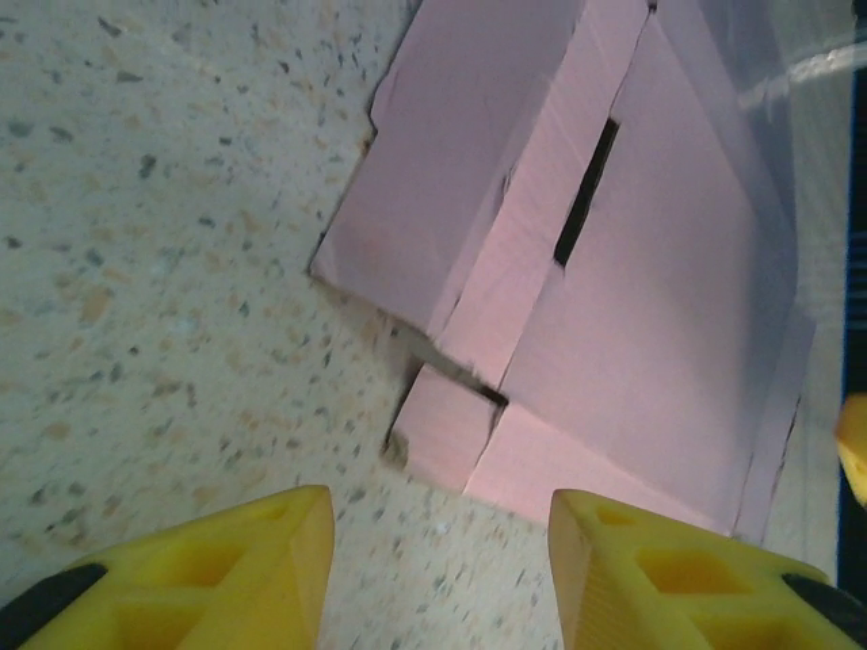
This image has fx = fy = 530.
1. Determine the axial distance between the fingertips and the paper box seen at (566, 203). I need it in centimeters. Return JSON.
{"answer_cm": 8}
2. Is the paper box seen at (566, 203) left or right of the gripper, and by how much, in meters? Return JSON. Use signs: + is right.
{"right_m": 0.04}
